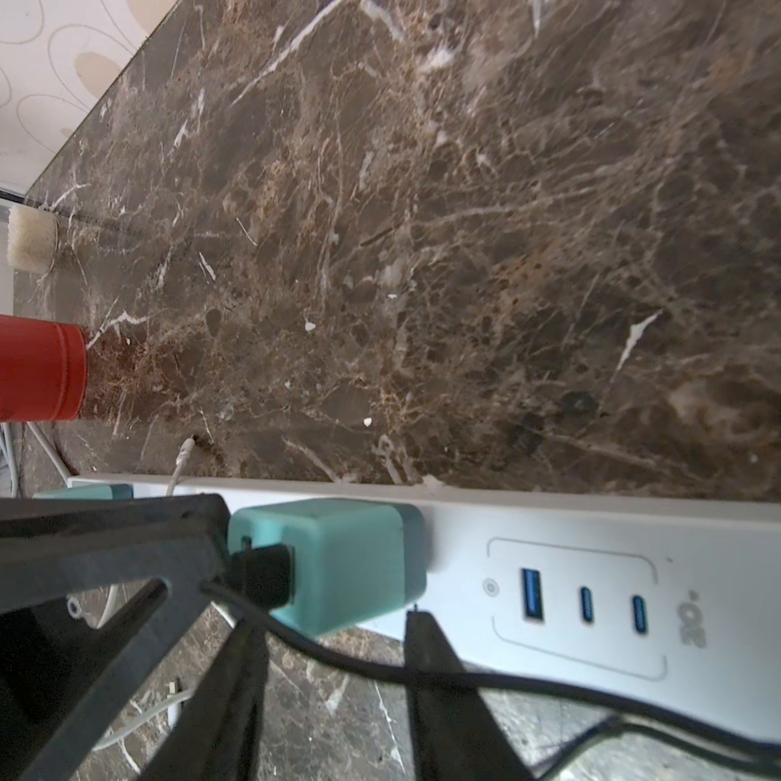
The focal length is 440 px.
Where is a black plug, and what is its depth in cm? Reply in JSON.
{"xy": [262, 575], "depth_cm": 10.6}
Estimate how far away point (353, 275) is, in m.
0.201
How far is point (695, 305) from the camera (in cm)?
12.0
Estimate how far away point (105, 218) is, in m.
0.395
